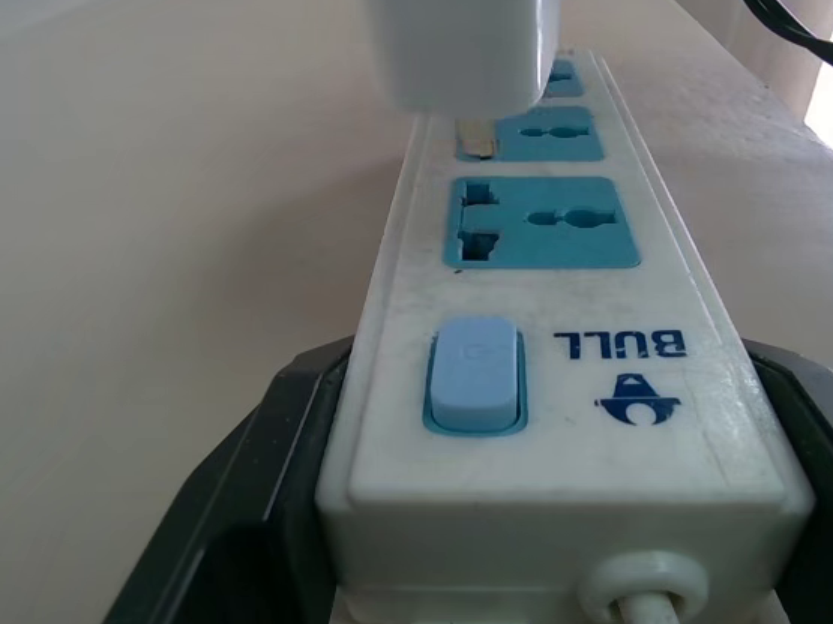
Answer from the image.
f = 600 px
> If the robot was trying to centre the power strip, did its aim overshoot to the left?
Yes
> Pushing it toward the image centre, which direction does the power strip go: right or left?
Left
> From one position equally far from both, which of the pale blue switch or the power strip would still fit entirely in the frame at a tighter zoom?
The pale blue switch
